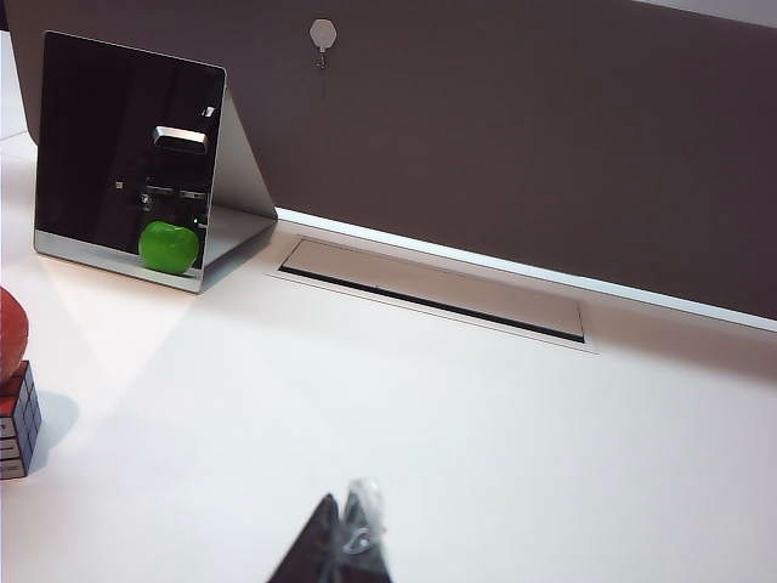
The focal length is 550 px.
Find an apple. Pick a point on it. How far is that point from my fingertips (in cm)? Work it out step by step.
Where the fingertips would meet: pixel (344, 504), depth ≈ 9.6 cm
Apple: pixel (168, 248), depth ≈ 58.3 cm
Ahead = object depth - fingertip depth = 58.3 - 9.6 = 48.7 cm
Right of the fingertips ≈ -23.0 cm
Down from the fingertips ≈ -8.1 cm
Total distance = √(ahead² + right² + down²) = √(48.7² + (-23.0)² + (-8.1)²) = 54.5 cm
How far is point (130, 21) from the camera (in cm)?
67.6
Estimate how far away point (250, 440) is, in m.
0.438
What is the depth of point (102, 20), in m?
0.682
